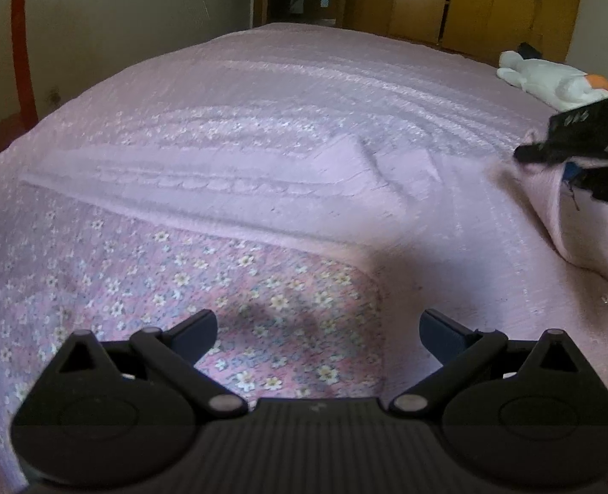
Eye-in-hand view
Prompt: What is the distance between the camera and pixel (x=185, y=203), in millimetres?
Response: 255 millimetres, roughly.

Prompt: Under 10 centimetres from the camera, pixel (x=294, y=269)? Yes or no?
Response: No

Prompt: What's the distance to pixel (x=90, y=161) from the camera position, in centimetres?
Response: 29.1 centimetres, roughly.

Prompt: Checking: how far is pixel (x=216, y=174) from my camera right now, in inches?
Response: 11.3 inches, roughly.

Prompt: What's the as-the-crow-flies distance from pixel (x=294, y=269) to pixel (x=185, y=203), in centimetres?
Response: approx 11.4 centimetres

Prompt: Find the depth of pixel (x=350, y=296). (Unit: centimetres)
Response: 20.4 centimetres.

